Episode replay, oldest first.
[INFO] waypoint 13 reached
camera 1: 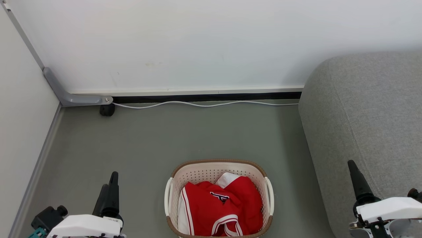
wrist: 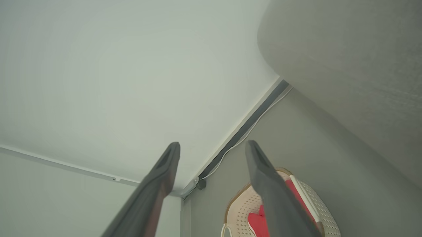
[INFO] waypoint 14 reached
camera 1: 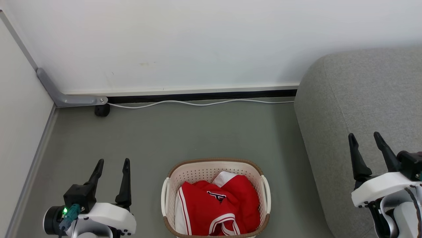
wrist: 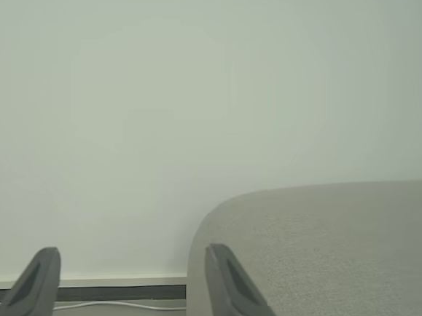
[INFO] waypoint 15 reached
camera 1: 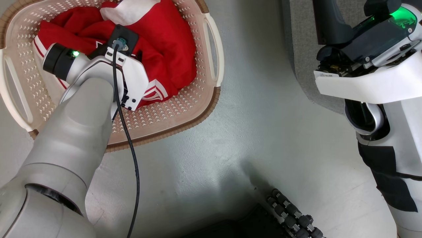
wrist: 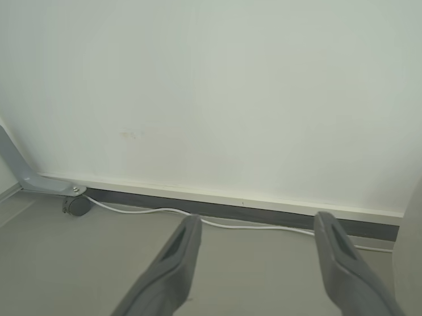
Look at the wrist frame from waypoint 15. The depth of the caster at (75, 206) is 0.811 metres.
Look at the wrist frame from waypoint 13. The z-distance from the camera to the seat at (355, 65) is 0.185 metres.
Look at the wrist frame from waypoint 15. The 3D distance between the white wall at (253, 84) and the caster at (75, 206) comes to 0.599 metres.
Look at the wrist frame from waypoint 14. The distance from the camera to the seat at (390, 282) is 0.355 metres.
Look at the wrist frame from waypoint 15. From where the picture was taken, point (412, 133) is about 0.437 metres away.
